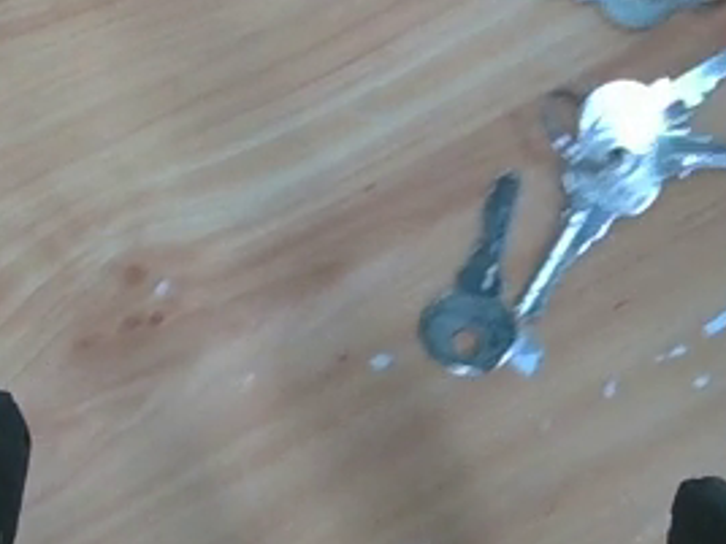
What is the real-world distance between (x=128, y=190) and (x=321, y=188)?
44mm

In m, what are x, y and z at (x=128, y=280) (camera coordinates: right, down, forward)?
(-0.052, 0.002, 0.259)

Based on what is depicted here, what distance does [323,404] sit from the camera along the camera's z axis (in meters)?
0.247

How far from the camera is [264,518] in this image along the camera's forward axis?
0.799 ft

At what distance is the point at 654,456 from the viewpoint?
23.5 cm

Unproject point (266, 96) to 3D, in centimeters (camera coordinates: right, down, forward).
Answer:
(-2.2, -3.9, 26.3)

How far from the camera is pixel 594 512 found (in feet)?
0.770

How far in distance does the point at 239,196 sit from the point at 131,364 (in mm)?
44

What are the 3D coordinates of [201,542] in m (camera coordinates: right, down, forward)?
(-0.034, 0.057, 0.244)

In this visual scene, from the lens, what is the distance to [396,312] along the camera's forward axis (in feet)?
0.816

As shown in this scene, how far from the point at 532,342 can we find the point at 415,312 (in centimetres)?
2.5

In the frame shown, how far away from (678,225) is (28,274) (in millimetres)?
142

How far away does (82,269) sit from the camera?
261mm

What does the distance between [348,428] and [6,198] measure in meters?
0.095

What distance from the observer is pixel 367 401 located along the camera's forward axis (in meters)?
0.246

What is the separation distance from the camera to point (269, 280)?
0.254 metres

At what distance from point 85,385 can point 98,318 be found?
15mm

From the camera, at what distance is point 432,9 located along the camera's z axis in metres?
0.262
